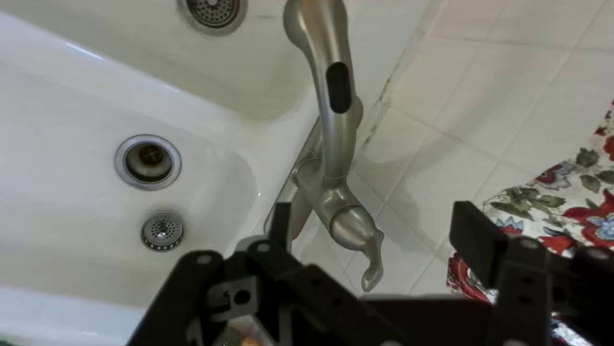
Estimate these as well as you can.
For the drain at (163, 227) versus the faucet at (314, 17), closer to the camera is the faucet.
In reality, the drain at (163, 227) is 7.9 centimeters wide.
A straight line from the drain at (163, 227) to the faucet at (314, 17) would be 56.6 centimeters long.
